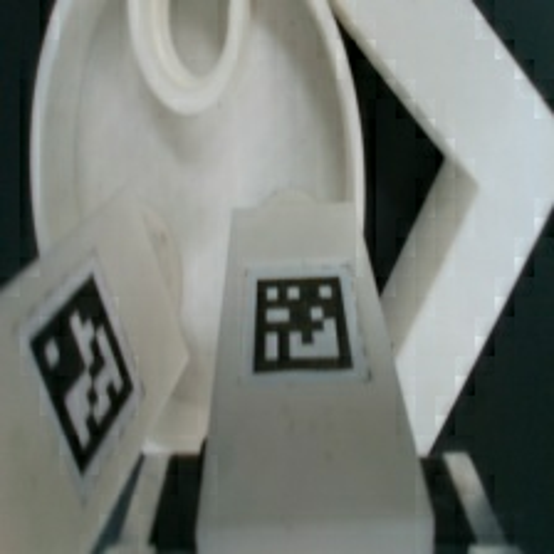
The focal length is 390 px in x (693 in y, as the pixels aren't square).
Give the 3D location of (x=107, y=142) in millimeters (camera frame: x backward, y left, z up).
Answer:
(-146, 64, 27)

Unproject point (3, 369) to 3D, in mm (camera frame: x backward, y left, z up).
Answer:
(-92, 65, -13)

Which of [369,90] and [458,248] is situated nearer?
[458,248]

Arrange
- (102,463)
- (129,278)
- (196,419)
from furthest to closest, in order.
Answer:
(196,419) > (129,278) > (102,463)

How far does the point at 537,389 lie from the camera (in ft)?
0.508

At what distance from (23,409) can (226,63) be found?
0.079 m

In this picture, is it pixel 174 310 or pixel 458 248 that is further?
pixel 174 310

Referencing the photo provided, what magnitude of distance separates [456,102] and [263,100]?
6.2 cm

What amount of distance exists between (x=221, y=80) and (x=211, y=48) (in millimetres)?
11

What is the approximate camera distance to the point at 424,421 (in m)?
0.126

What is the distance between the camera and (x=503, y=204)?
0.374 ft

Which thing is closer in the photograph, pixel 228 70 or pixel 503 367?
pixel 228 70

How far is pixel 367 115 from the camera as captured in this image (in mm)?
139

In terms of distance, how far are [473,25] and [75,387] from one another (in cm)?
12.2

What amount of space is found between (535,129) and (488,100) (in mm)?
15

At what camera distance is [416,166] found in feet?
0.462

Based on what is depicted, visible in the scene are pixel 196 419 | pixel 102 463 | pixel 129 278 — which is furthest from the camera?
pixel 196 419

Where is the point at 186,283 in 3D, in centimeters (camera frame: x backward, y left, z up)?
(-15.2, 3.7, -0.2)

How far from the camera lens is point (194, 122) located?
141 millimetres

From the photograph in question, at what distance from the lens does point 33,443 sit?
95 millimetres

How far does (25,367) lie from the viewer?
96 mm

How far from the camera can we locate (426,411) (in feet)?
0.412

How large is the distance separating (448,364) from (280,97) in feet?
0.242
